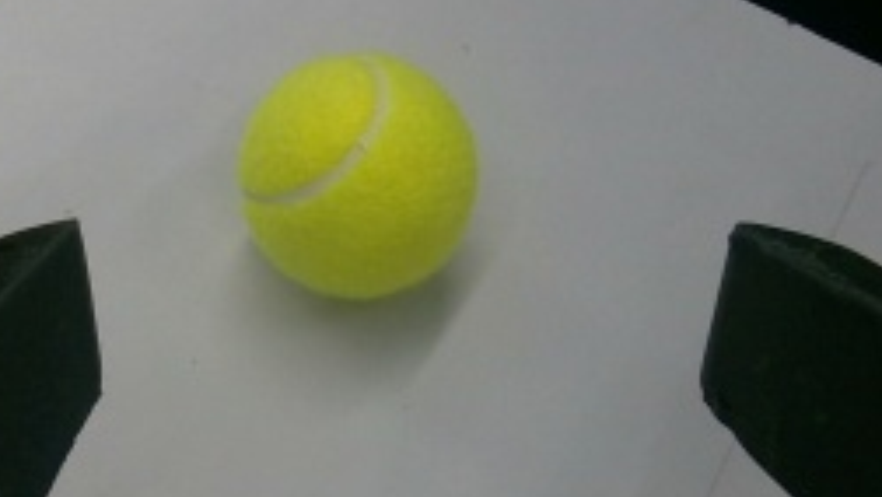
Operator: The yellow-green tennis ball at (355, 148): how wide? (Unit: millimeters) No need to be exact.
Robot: 60 millimetres
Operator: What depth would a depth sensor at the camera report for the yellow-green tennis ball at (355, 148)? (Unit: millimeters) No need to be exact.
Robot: 182 millimetres
